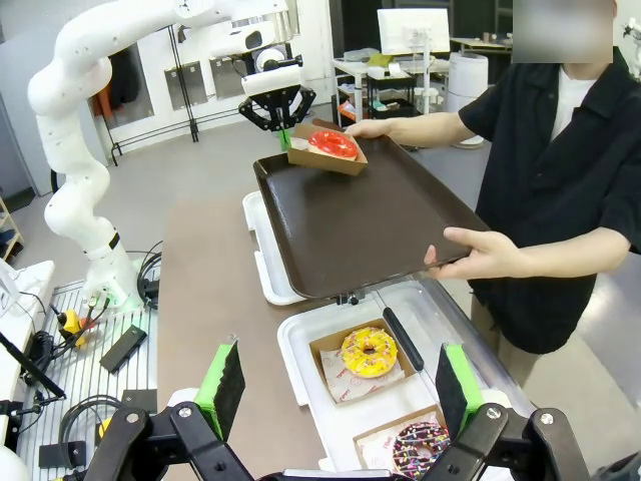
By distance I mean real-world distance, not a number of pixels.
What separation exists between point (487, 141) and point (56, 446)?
368.5 centimetres

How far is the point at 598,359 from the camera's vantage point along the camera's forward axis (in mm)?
1386

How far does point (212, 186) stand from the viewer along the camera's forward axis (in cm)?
297.6

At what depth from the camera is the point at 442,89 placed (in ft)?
10.535

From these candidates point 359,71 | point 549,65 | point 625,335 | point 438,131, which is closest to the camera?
point 549,65

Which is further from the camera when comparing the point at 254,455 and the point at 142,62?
the point at 142,62

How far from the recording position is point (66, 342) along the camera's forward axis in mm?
805

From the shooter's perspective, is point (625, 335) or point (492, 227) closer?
point (492, 227)

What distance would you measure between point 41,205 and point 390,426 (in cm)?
435.0

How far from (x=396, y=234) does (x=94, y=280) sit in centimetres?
84.2

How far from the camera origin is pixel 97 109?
3.566 m

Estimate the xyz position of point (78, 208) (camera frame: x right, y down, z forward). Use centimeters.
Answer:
(-57.0, -9.3, 73.1)

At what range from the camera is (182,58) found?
359.0cm

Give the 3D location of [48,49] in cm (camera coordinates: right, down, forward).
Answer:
(-299.0, -218.8, 278.6)

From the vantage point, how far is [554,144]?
1.618 feet

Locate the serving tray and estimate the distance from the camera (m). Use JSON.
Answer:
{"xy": [352, 225], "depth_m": 0.572}

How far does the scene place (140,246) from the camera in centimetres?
243.2

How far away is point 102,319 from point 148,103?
373.3 centimetres
